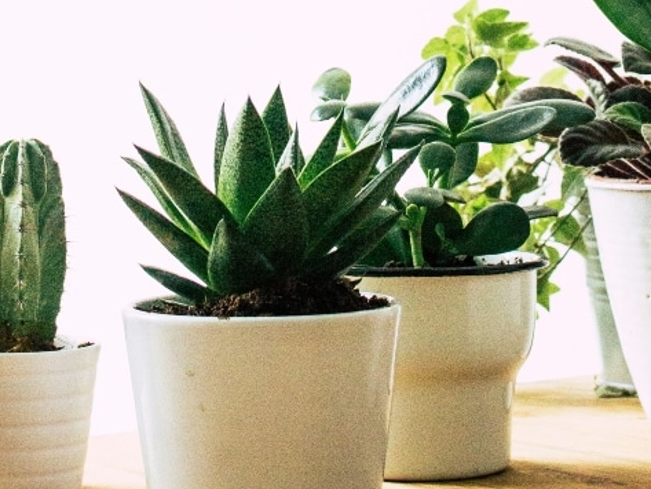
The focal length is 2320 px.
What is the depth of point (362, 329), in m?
1.07
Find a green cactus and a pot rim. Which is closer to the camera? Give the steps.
Green cactus: at (18, 250), depth ≈ 117.8 cm
Pot rim: at (253, 320), depth ≈ 105.8 cm
Compare the depths: 105.8 < 117.8
Closer: pot rim
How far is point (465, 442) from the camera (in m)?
1.23
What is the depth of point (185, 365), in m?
1.07
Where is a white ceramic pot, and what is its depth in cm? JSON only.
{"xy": [262, 422], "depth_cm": 106.3}
